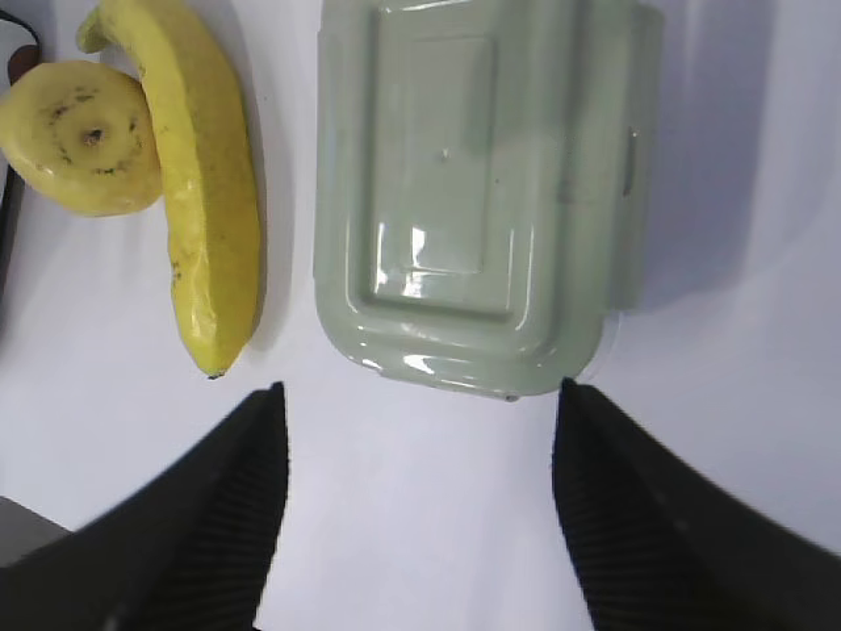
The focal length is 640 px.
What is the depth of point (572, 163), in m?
0.176
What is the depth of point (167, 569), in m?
0.068
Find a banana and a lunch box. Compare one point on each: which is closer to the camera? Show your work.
Banana: at (199, 199), depth ≈ 27.3 cm
Lunch box: at (478, 199), depth ≈ 18.9 cm
Compare the depths: 18.9 < 27.3
Closer to the camera: lunch box
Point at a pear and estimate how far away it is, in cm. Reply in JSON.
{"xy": [80, 138], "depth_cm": 27.6}
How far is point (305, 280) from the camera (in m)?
0.299
